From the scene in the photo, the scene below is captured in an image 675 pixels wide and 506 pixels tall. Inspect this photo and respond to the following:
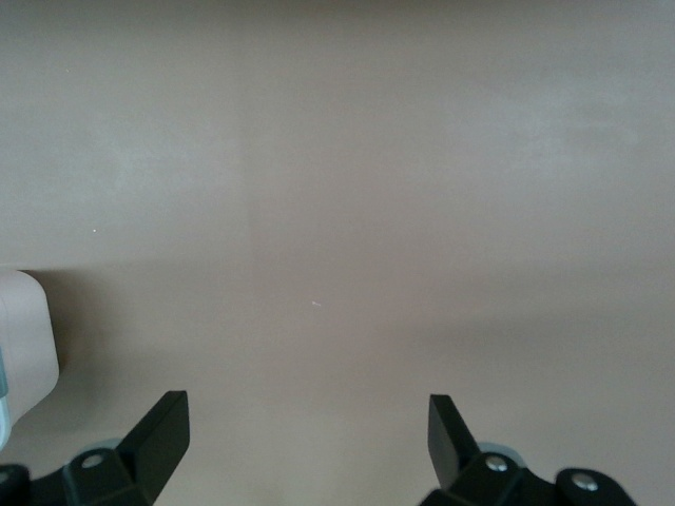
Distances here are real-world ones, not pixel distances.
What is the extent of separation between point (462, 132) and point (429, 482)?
1.792ft

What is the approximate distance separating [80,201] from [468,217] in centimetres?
55.9

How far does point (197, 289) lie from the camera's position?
0.600 meters

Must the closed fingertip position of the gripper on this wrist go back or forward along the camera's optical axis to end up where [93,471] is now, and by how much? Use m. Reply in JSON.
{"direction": "back", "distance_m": 0.063}

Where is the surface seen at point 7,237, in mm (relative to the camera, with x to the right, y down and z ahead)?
(-480, -24, 584)

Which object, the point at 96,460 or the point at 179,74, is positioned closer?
the point at 96,460

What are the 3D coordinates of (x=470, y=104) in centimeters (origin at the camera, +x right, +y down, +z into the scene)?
(18.4, -21.1, 57.1)

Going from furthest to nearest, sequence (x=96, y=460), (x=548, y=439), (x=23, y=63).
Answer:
1. (x=548, y=439)
2. (x=23, y=63)
3. (x=96, y=460)

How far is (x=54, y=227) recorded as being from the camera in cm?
58.3

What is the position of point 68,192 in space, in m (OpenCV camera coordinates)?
(-0.388, -0.089, 0.576)

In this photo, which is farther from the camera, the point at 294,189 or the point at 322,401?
the point at 322,401

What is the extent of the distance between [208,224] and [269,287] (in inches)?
4.99

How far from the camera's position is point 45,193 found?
576 millimetres

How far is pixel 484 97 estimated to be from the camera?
57.0 centimetres

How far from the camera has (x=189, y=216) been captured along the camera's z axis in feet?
1.919

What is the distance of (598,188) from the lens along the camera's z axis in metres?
0.591

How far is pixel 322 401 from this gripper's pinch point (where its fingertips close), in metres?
0.494

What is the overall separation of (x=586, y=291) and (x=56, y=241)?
788 millimetres

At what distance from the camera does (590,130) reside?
1.899ft

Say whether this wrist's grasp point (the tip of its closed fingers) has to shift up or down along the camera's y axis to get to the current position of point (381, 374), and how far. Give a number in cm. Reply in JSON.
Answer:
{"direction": "down", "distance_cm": 12.4}

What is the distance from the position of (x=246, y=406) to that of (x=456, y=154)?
19.31 inches

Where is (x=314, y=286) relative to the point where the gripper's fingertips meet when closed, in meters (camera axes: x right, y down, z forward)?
(-0.027, -0.013, 0.439)

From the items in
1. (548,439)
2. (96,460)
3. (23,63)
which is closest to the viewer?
(96,460)

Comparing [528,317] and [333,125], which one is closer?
[333,125]

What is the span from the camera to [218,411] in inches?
24.72

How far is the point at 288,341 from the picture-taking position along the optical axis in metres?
0.614

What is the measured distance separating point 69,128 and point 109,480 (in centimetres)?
61.3
